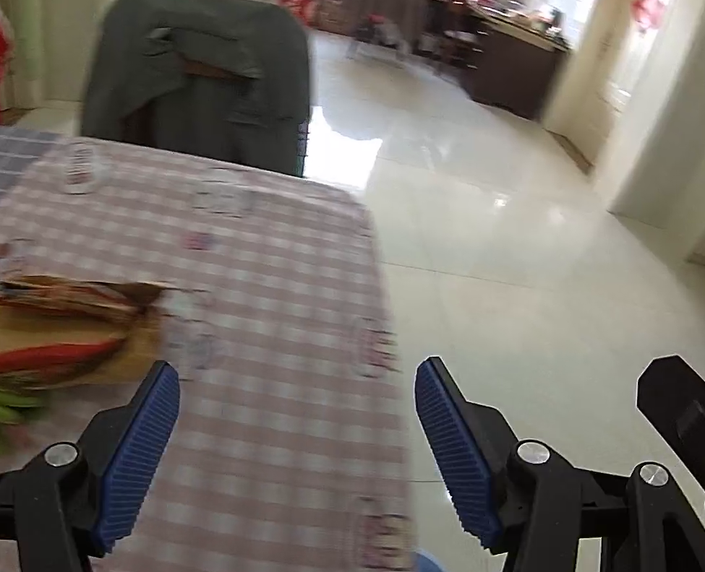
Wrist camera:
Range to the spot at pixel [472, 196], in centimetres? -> About 211.8 centimetres
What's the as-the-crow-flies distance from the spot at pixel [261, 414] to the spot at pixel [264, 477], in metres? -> About 0.042 metres
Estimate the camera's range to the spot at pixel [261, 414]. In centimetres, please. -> About 26.5 centimetres
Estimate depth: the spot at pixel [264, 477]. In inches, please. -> About 9.3 inches
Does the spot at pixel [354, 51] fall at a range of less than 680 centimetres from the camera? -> Yep
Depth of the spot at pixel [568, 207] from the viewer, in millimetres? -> About 2389 millimetres
